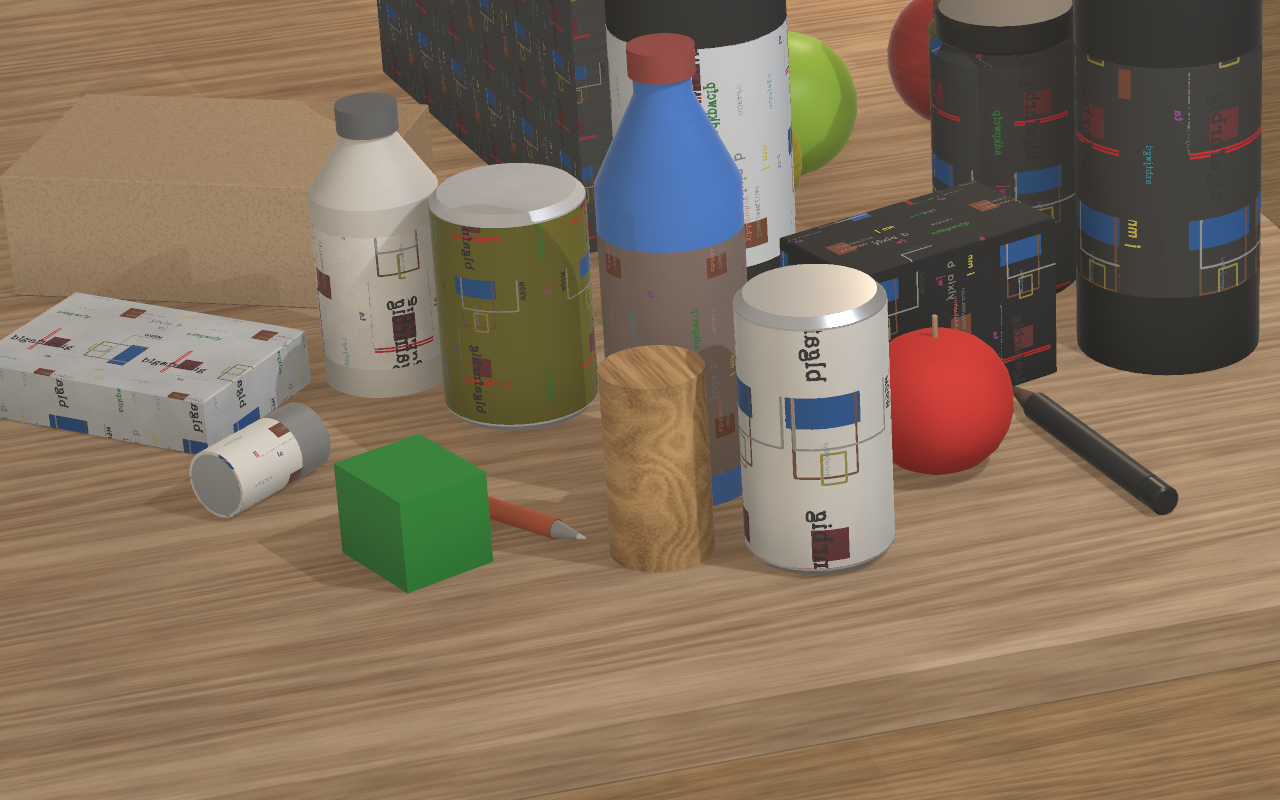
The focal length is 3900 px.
From where this photo was taken, how far away is the block at (413, 512) in cm?
168 cm
The spot at pixel (358, 485) is how far from the camera in cm?
170 cm
Could you work out the distance between the jar at (1008, 107) and the spot at pixel (611, 50) in cm?
20 cm
Give the depth of the can at (514, 296) relative to the camera. Answer in cm.
181 cm
